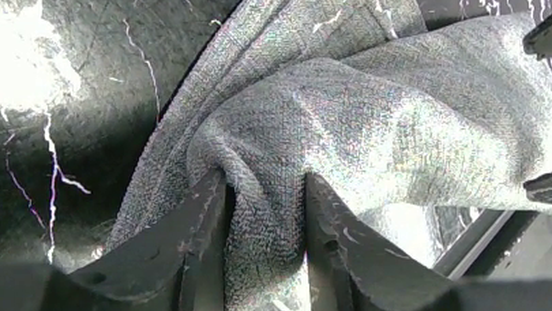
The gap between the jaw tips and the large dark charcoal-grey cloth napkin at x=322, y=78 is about 4.5 cm.
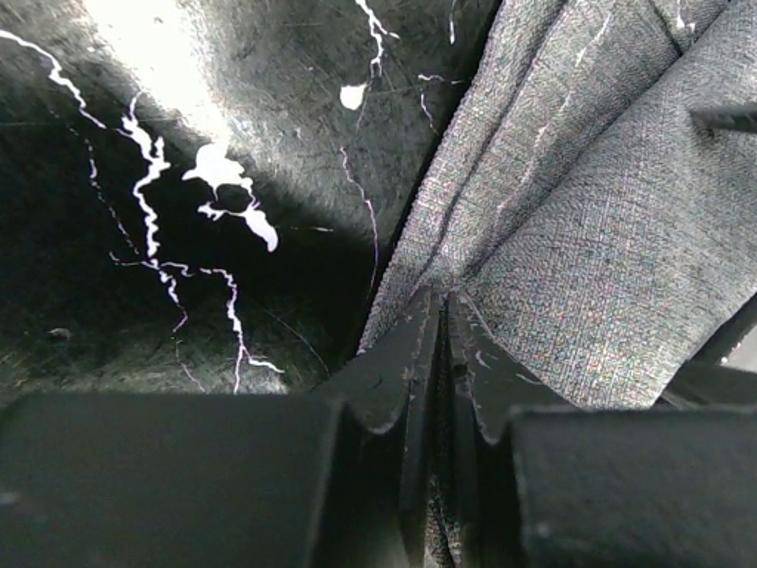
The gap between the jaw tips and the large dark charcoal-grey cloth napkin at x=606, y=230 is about 4.6 cm.
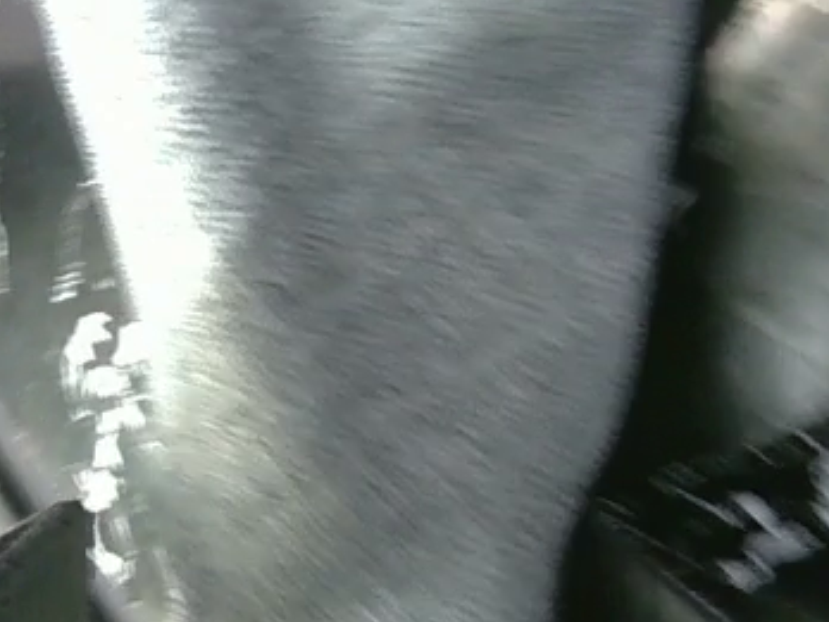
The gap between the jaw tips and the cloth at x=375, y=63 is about 7.2 cm.
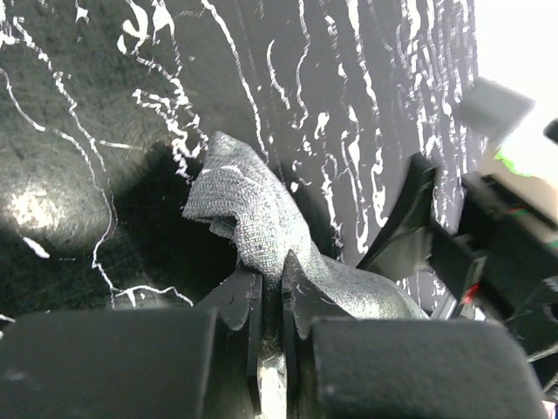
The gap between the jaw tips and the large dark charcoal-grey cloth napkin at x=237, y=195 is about 4.0 cm.
